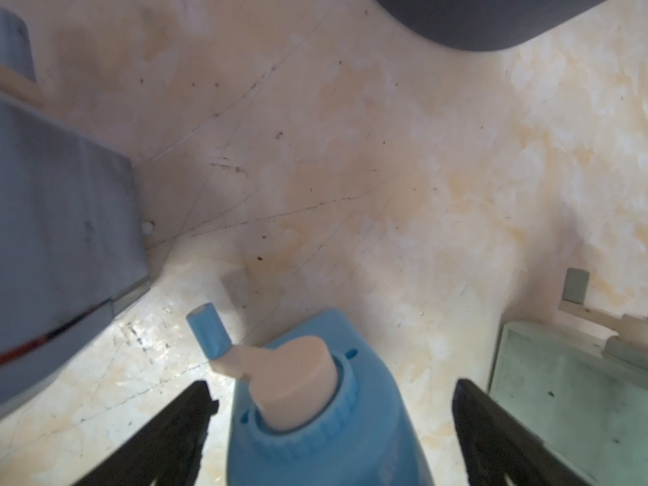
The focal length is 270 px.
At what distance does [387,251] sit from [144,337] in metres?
0.127

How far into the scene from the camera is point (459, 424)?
0.291 ft

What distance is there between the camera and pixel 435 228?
0.161 metres

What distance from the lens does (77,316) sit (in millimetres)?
70

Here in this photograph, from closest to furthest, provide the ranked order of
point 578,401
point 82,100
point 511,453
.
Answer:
point 511,453, point 82,100, point 578,401

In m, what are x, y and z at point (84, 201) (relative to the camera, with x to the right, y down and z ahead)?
(-0.068, -0.011, 0.079)

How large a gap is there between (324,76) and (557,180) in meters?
0.169

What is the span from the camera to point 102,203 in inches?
3.47

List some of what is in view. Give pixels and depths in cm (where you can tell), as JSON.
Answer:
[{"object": "floor", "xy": [357, 168], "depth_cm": 14.5}, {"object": "blue sharpener", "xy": [366, 379]}]

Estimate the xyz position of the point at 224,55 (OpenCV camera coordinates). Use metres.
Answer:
(-0.044, -0.079, 0.123)

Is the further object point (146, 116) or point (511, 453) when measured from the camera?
point (146, 116)

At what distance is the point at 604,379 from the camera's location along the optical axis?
12.5cm

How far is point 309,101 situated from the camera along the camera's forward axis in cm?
13.4

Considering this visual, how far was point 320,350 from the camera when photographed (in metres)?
0.086

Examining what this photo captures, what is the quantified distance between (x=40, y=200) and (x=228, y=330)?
0.091m

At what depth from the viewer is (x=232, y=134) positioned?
12.7cm

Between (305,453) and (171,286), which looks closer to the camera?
(305,453)

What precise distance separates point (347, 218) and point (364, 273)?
3.1 centimetres
